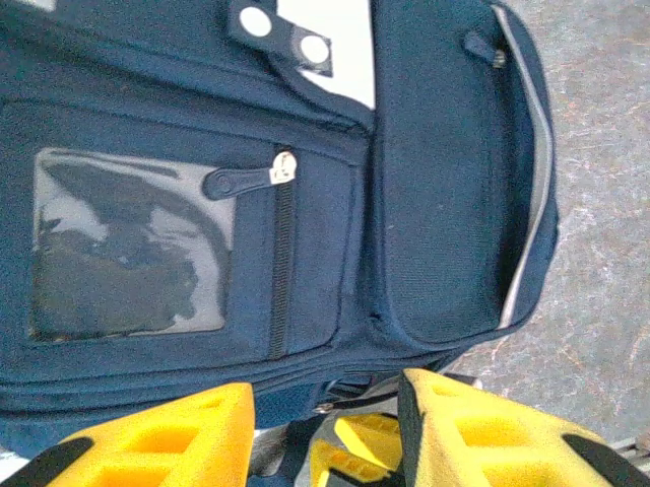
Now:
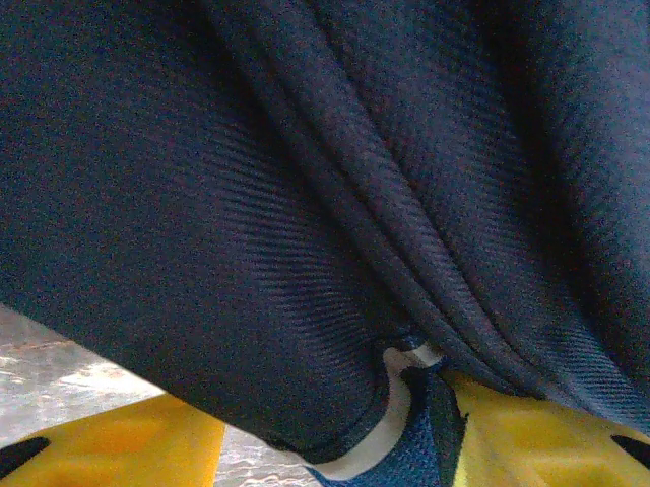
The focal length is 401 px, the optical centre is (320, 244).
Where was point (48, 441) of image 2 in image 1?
on the gripper
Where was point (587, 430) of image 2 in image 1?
on the gripper
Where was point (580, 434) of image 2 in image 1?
on the gripper
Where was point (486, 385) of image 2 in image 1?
on the gripper
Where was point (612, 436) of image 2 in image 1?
on the gripper
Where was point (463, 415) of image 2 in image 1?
on the gripper
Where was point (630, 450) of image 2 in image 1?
on the gripper
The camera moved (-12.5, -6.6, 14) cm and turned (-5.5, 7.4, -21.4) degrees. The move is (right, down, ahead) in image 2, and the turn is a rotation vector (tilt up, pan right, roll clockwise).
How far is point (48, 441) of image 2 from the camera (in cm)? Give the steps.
Match in image 1: it moves with the camera, so can't triangulate
Depth ≈ 6.5 cm
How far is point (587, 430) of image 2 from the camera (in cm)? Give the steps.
Match in image 1: it moves with the camera, so can't triangulate
Depth ≈ 6.5 cm
